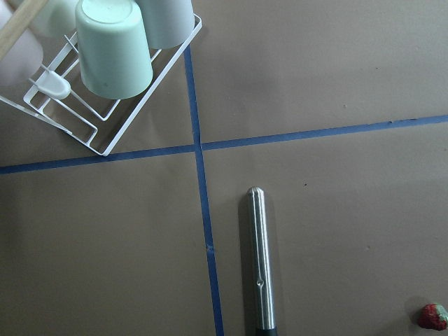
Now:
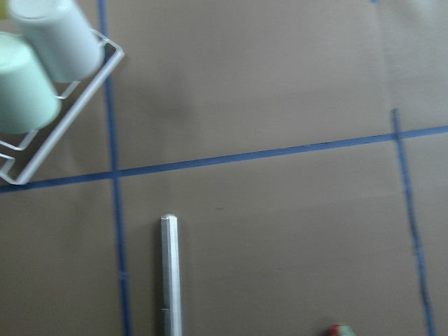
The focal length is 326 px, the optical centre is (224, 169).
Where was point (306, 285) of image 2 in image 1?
[396, 263]
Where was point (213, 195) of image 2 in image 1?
[298, 170]
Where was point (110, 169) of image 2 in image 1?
[193, 142]
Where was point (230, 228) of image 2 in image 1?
[316, 203]
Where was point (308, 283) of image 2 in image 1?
[397, 261]
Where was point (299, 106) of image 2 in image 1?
[386, 79]
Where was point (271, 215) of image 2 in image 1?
[358, 191]
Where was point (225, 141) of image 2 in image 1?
[309, 115]
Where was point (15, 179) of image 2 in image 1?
[98, 150]
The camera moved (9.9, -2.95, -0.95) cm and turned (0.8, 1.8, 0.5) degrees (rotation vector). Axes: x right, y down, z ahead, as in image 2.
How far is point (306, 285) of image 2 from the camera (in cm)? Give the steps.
Match in image 1: (396, 263)
Lens distortion: small
With the camera's turn undone = (396, 263) rotated by (-0.8, -1.8, -0.5) degrees = (385, 265)
Shift in x = 385 - 306 = 79 px
Pixels from centre = 385 - 224 = 161 px
Depth = (focal length × move right - pixels from centre × move ahead) / shift = (326 × 9.9 - 161 × (-0.95)) / 79 = (3227.4 - (-152.95)) / 79 = 3380.35 / 79 = 42.8 cm
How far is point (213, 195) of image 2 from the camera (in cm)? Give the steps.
Match in image 1: (298, 170)
Lens distortion: small
With the camera's turn undone = (298, 170) rotated by (-0.8, -1.8, -0.5) degrees = (287, 174)
Shift in x = 287 - 213 = 74 px
Pixels from centre = 287 - 224 = 63 px
Depth = (focal length × move right - pixels from centre × move ahead) / shift = (326 × 9.9 - 63 × (-0.95)) / 74 = (3227.4 - (-59.85)) / 74 = 3287.25 / 74 = 44.4 cm
